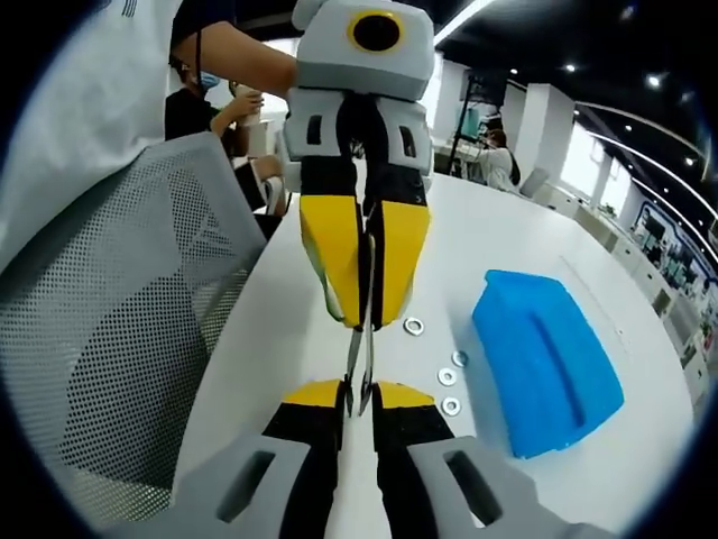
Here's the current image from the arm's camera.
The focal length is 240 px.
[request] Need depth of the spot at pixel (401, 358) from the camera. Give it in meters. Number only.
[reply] 0.179
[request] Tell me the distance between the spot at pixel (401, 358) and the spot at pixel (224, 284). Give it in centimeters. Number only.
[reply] 19.9
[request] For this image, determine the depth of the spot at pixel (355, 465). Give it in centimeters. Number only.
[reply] 11.0
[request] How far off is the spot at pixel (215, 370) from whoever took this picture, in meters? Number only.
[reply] 0.143
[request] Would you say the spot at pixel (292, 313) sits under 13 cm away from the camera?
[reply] No.
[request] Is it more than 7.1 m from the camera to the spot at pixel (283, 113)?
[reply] No.
